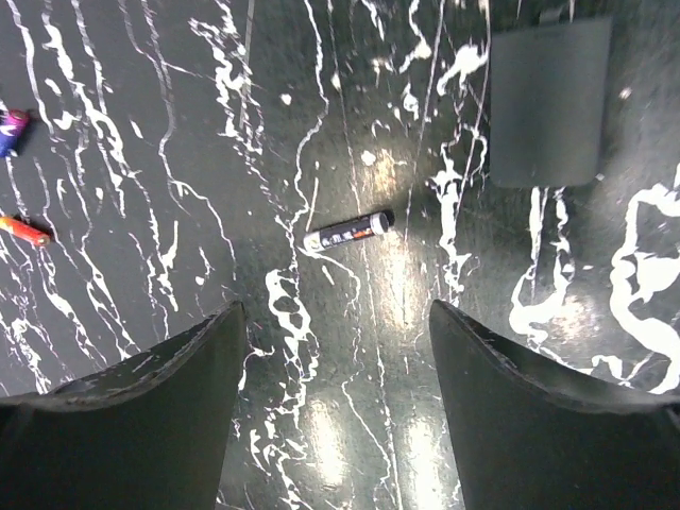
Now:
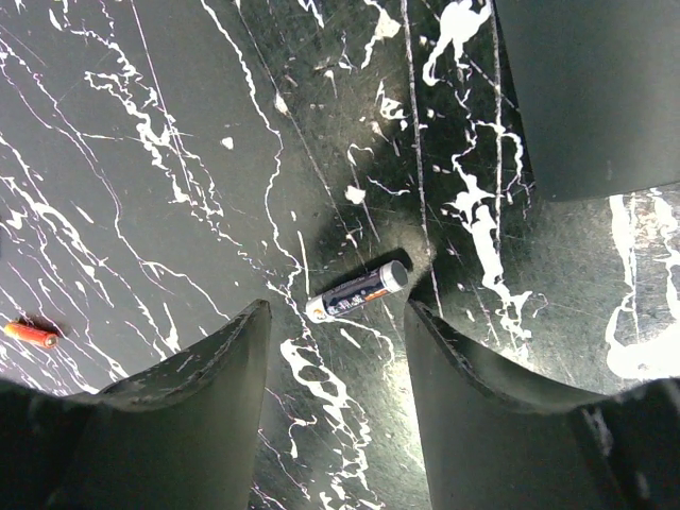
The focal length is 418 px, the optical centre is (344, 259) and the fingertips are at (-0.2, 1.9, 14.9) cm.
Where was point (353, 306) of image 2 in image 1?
[343, 241]
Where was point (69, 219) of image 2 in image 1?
[119, 130]
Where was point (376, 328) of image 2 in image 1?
[351, 269]
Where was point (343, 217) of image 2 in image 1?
[355, 173]
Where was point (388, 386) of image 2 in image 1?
[345, 322]
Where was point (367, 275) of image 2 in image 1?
[359, 219]
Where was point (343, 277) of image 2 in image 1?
[339, 220]
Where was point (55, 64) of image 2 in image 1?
[169, 7]
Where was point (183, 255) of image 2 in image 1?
[212, 180]
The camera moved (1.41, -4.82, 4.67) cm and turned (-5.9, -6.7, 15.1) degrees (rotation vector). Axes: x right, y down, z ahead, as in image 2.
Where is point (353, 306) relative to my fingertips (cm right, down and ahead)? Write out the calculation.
Same point in image 1: (343, 241)
Lens distortion: small
Without the rotation = (343, 241) rotated by (5.9, 6.7, -15.1) degrees = (381, 192)
Parallax in y = 192 − 306 = -114 px
Pixels from centre = 192 − 259 = -67 px
Depth = (focal length × move down − pixels from centre × move ahead) ÷ parallax = (418 × (-4.82) − (-67) × 4.67) ÷ (-114) = (-2014.76 − (-312.89)) ÷ (-114) = -1701.87 ÷ (-114) = 14.9 cm
Right of the camera = (x − centre x) × depth ÷ focal length = (353 − 344) × 14.9 ÷ 418 = 0.3 cm
Down from the camera = (y − centre y) × depth ÷ focal length = (306 − 259) × 14.9 ÷ 418 = 1.7 cm
From the fingertips = (right, down, depth) − fingertips = (0.3, 1.7, 14.9) − (-0.2, 1.9, 14.9) = (0.5, -0.2, 0.0) cm
Would closing now pinch that exact spot? yes
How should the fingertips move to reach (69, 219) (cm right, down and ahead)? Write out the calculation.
Same point in image 1: (119, 130)
Lens distortion: small
Without the rotation = (119, 130) rotated by (5.9, 6.7, -15.1) degrees = (143, 147)
Parallax in x = 143 − 69 = 74 px
Pixels from centre = 143 − 344 = -201 px
Depth = (focal length × move right − pixels from centre × move ahead) ÷ parallax = (418 × 1.41 − (-201) × 4.67) ÷ 74 = (589.38 − (-938.67)) ÷ 74 = 1528.05 ÷ 74 = 20.6 cm
Right of the camera ≈ -13.7 cm
Down from the camera ≈ -2.0 cm
From the fingertips = (right, down, depth) − fingertips = (-13.7, -2.0, 20.6) − (-0.2, 1.9, 14.9) = (-13.5, -3.9, 5.7) cm
Would closing now pinch that exact spot? no
